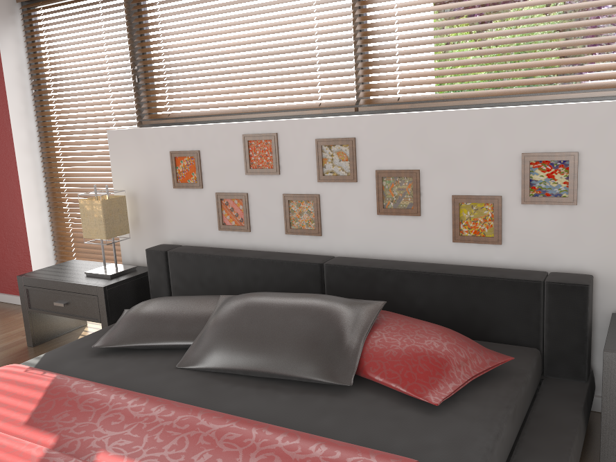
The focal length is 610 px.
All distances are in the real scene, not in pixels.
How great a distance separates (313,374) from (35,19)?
10.9 feet

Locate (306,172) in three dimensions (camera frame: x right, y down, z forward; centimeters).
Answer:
(-1, -27, 290)

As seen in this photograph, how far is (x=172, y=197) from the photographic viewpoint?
3.34 m

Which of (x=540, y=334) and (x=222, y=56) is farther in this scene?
(x=222, y=56)

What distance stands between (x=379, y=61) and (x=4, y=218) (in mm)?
2918

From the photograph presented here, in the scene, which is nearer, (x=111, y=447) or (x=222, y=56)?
(x=111, y=447)

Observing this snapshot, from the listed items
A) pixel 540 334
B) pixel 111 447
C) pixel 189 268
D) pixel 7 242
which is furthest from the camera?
pixel 7 242

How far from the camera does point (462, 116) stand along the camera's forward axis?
98.3 inches

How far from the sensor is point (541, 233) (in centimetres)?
244

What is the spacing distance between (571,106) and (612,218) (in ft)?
1.45

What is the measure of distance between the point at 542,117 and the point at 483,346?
901 mm

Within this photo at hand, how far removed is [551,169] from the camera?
237 centimetres

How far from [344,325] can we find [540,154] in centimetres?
101

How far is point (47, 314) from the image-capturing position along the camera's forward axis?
133 inches

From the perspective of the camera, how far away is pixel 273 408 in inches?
77.3

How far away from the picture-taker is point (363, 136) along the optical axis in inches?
107

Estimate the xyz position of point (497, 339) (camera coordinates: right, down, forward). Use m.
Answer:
(0.74, 0.42, 2.42)

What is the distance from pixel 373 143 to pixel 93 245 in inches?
91.7

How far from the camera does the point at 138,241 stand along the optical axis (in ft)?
11.6

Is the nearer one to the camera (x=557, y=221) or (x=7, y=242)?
(x=557, y=221)

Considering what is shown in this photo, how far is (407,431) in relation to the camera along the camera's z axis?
70.1 inches

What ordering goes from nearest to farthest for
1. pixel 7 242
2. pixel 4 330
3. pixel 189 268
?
pixel 189 268 → pixel 4 330 → pixel 7 242

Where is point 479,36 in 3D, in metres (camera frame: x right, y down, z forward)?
(0.74, -0.84, 2.67)
